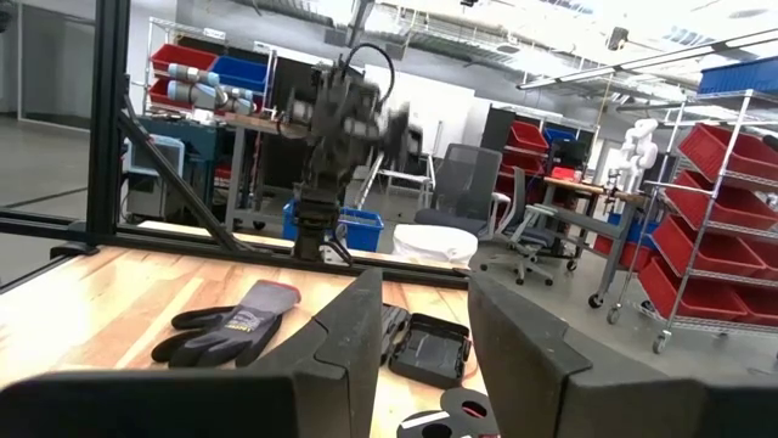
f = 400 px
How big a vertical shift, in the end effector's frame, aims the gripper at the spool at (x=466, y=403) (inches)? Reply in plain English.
In the wrist camera image, the vertical offset of the spool at (x=466, y=403) from the gripper's pointing line is 10.0 inches down.

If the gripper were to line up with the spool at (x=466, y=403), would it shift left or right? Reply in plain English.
Horizontally, the spool at (x=466, y=403) is offset from the gripper to the right.

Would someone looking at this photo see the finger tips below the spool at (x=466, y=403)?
No.

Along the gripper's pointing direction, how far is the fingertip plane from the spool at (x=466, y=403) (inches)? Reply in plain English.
The fingertips would draw even with the spool at (x=466, y=403) after a forward move of 8.3 inches.

